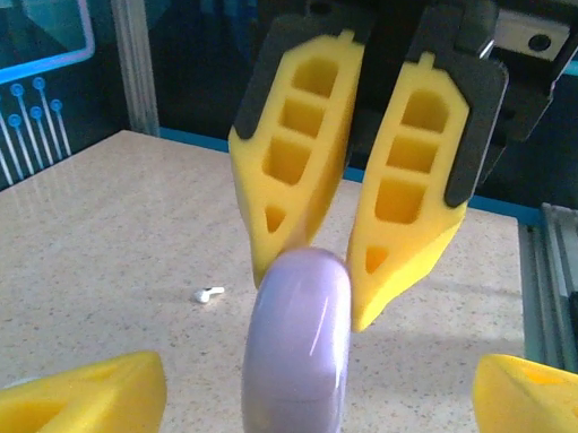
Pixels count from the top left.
1. depth from camera for the spot at (209, 422)
I need it in cm. Round it. Just the number.
36
2. distance camera the spot at (328, 226)
I need it in cm. Round it. Just the number.
60
3. i need the depth for the small white earbud at (209, 294)
I need it in cm. Round it. Just the number.
47
4. I want to know how far the spot at (45, 349) is from the camera. I need it in cm. Round it. Just the number.
41
